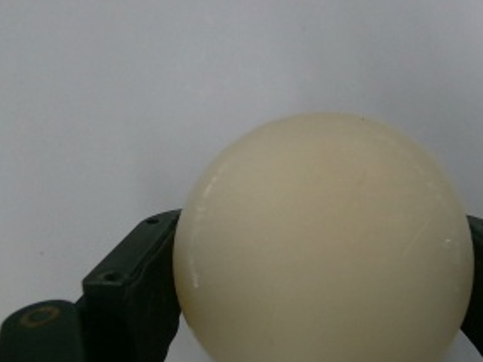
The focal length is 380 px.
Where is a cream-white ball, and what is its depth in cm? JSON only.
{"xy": [325, 250], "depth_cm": 7.0}
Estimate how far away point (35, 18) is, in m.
0.119
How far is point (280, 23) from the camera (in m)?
0.118
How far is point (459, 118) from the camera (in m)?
0.114
